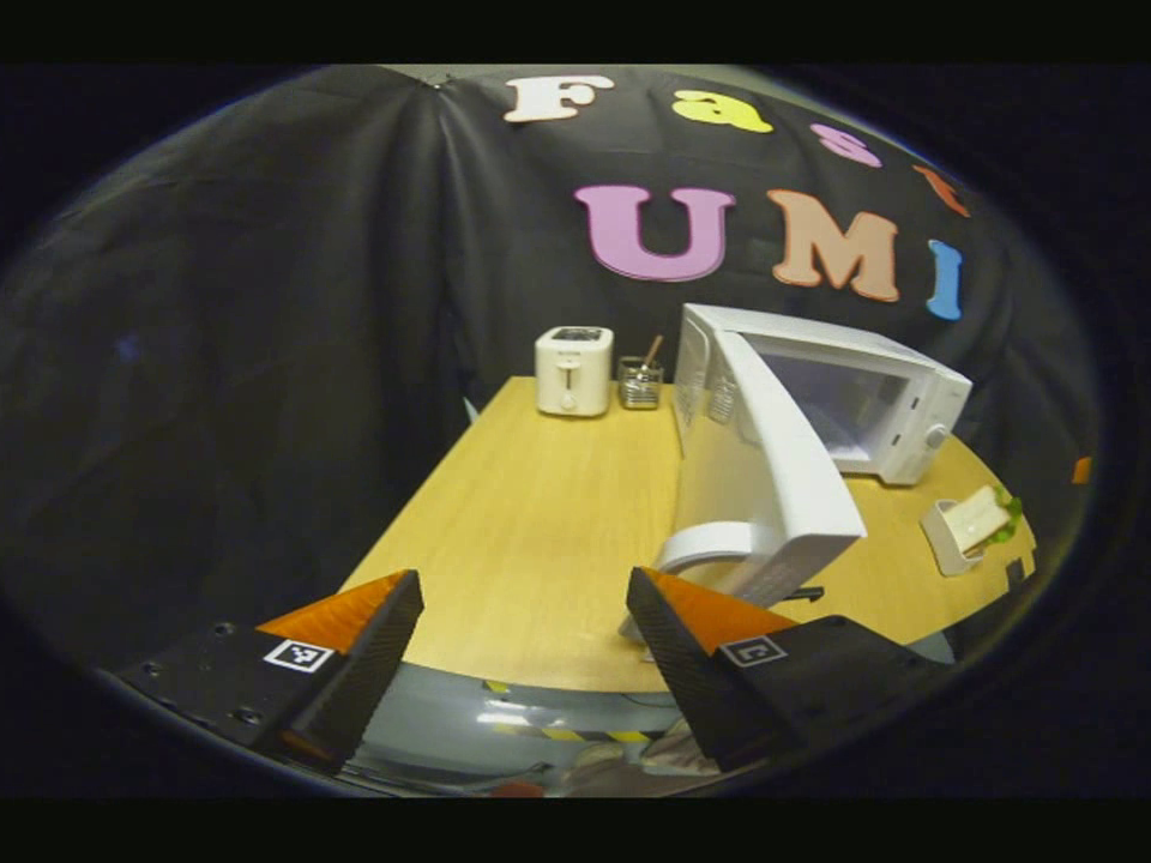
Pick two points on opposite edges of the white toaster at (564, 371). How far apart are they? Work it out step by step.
Actual span ≈ 12.3 cm
Opposite edges: (536, 371), (610, 371)
Apparent span = 610 - 536 = 74 px
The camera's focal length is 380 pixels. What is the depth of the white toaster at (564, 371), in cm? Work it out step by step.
Distance from the camera = focal length * actual span / apparent span = 380 * 12.3 / 74 = 63.2 cm
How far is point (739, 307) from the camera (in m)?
0.659
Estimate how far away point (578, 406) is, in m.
0.640
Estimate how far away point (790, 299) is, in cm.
60.4
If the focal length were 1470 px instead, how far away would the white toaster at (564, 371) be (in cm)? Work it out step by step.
Distance from the camera = focal length * actual span / apparent span = 1470 * 12.3 / 74 = 244.3 cm
